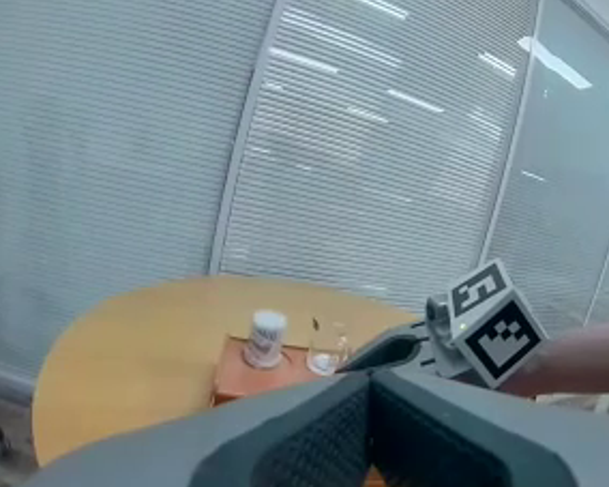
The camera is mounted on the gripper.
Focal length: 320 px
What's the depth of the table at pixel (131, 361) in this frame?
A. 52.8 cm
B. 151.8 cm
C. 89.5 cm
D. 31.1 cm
A
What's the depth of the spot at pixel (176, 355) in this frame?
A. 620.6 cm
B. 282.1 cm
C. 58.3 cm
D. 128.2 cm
C
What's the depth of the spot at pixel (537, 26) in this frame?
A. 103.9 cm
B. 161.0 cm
A
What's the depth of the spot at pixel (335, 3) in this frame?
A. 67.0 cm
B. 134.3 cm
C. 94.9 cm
C
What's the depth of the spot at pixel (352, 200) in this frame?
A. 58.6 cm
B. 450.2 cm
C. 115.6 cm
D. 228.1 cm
C
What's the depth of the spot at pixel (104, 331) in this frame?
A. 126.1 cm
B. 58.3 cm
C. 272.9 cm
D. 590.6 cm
B
